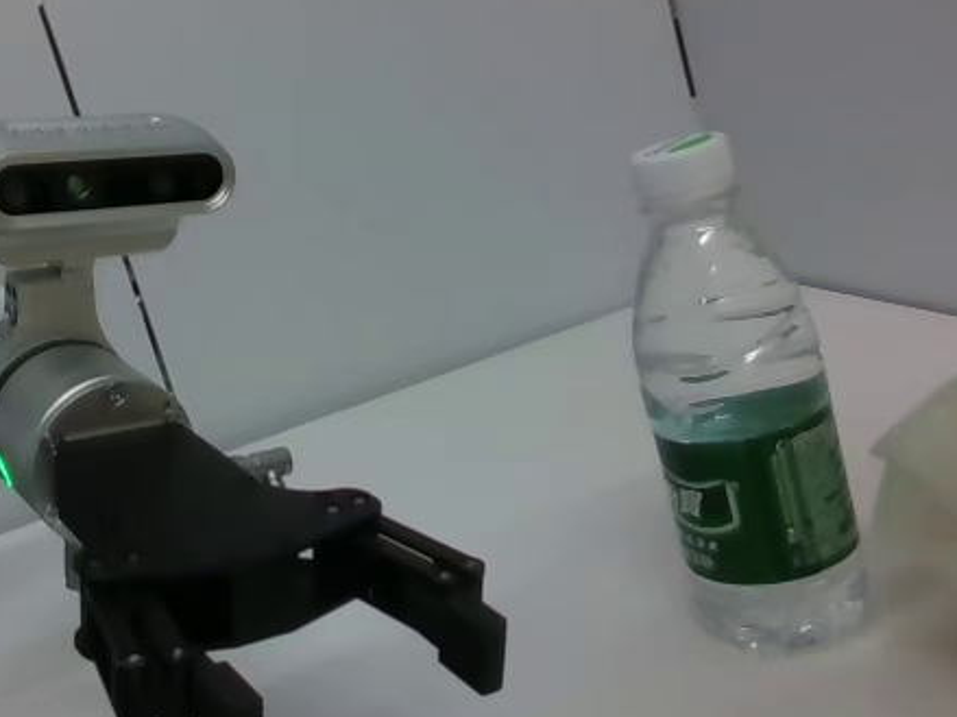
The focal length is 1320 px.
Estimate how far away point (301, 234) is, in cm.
87.8
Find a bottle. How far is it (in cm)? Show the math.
Position in the image: (742, 434)
Endpoints: (682, 141), (790, 648)
Apparent size = sqrt((790 - 682)^2 + (648 - 141)^2) = 518 px
Real size: about 17.9 cm
Depth = focal length * real size / apparent size = 1320 * 17.9 / 518 = 45.6 cm
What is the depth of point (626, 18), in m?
0.89
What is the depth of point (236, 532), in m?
0.36
